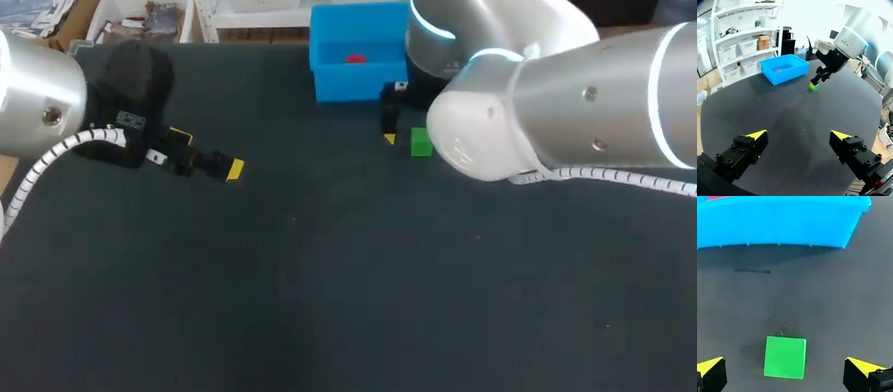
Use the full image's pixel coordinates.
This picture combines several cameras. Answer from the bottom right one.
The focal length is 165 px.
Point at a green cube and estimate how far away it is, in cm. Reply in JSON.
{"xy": [786, 356], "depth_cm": 11.2}
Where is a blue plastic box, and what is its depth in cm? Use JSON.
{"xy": [758, 231], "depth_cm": 14.6}
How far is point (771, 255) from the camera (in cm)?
16.4
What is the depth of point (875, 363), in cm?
13.3
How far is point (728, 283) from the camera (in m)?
0.16
